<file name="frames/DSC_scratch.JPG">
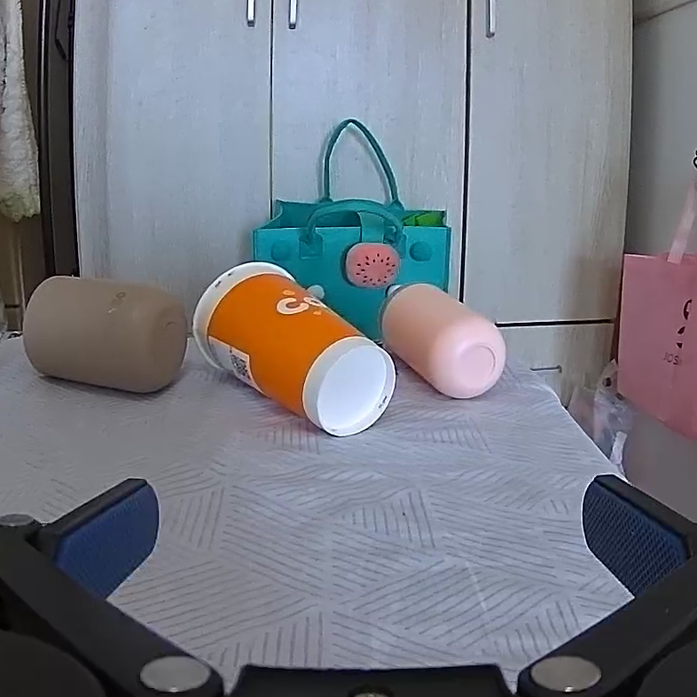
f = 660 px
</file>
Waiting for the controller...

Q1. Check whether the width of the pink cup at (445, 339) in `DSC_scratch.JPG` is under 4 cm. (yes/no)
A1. No

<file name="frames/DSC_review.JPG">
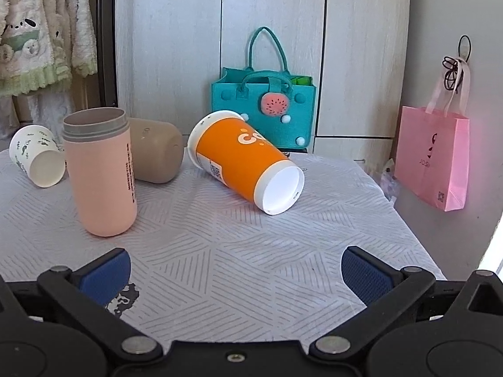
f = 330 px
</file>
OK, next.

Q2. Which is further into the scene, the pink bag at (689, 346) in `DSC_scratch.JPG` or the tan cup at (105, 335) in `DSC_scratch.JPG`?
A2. The pink bag

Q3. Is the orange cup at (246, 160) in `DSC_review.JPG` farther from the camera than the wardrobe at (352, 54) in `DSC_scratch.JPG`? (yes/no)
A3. No

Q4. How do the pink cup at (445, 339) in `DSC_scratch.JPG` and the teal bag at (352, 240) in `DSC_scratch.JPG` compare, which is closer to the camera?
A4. The pink cup

